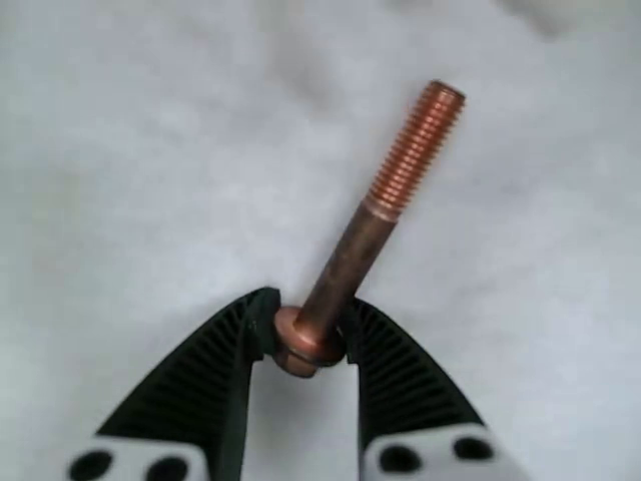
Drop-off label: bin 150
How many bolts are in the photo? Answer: One bolt
Camera distance of the surface at <269, 226>? Tell me briefly. Answer: It's 5.2 inches away.
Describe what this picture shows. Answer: A copper-coloured bolt is held by its head between two black ribbed gripper fingers, above a pale whitish surface.
Estimate the camera's range to the threaded copper bolt at pixel <389, 205>. Tell me briefly. Answer: Its depth is about 4.6 inches.
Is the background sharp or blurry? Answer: The pale background is blurry, with only soft, indistinct patches visible.
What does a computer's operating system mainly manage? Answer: Its hardware and running programs
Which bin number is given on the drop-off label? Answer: The label gives bin 150.
